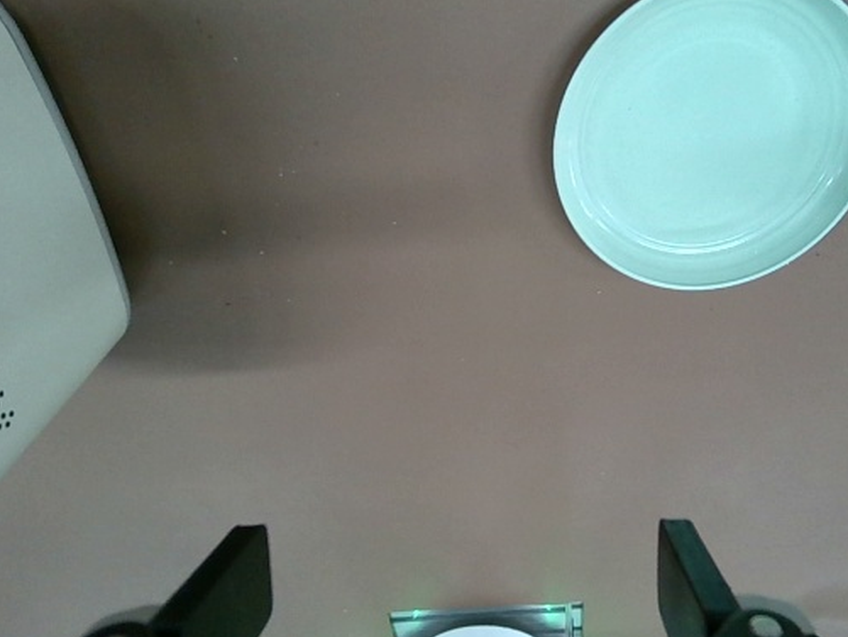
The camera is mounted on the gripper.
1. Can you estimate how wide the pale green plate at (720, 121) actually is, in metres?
Something like 0.197 metres.
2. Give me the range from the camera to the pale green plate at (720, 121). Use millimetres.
About 402 millimetres from the camera.
